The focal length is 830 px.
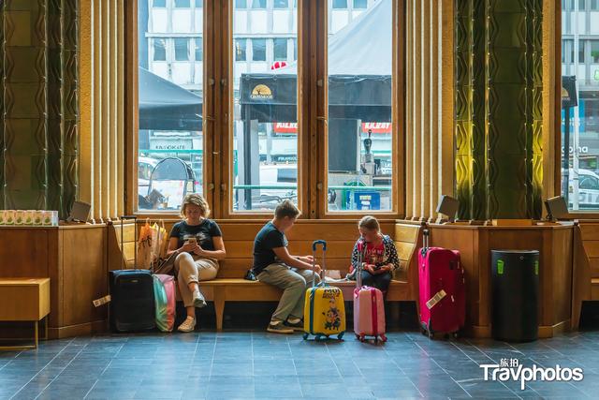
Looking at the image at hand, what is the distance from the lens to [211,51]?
26.9 ft

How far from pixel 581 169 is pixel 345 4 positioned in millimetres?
2836

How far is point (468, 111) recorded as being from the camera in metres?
7.24

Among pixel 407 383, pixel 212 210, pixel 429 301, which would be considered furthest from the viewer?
pixel 212 210

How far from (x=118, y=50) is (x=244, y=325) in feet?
9.45

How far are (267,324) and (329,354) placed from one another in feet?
5.08

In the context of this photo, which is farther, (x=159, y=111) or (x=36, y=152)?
(x=159, y=111)

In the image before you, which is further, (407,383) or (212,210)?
(212,210)

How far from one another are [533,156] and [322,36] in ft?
8.15

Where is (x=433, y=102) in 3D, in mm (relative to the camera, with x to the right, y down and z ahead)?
(1231, -893, 7641)

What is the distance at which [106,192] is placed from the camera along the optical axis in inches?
298

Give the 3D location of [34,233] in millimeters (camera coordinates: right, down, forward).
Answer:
(-2131, 271, 6691)

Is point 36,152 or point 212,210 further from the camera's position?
point 212,210

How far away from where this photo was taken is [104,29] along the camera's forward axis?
7.65 meters

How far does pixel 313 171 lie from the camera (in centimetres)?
827

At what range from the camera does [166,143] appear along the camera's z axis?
8.24 metres

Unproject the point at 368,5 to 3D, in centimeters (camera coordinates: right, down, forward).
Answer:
(69, -195, 834)

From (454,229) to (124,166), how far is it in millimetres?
3249

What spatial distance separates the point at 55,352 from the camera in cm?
613

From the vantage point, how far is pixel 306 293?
6.76 m

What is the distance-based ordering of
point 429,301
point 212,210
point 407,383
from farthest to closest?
point 212,210 > point 429,301 > point 407,383

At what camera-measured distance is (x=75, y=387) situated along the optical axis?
5.01 m

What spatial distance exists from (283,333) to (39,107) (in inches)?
109
